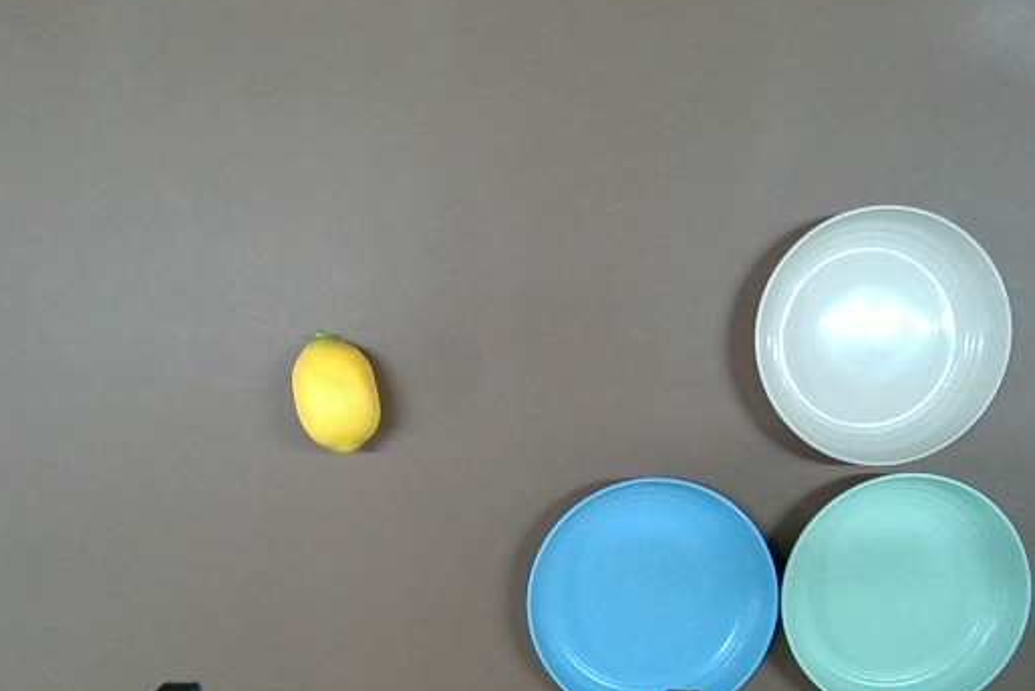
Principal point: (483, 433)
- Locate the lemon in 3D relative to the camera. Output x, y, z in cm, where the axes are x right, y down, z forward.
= -10.6, -2.9, 56.5
